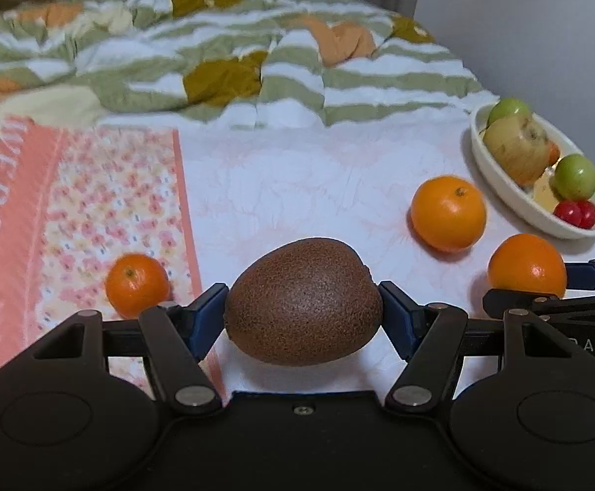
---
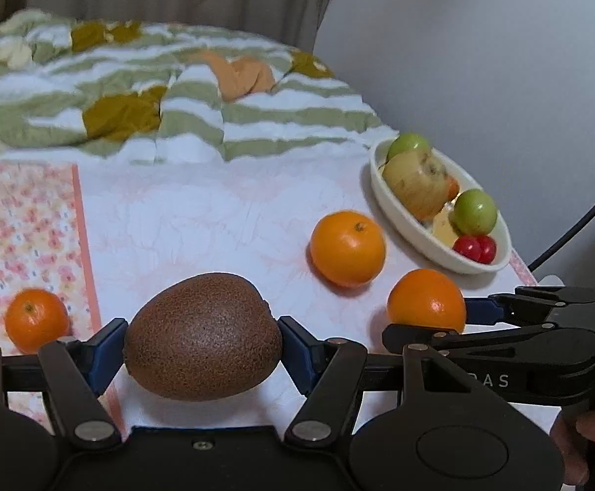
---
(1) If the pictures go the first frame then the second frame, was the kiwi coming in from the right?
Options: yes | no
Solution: yes
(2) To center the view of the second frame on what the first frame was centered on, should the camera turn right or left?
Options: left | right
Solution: left
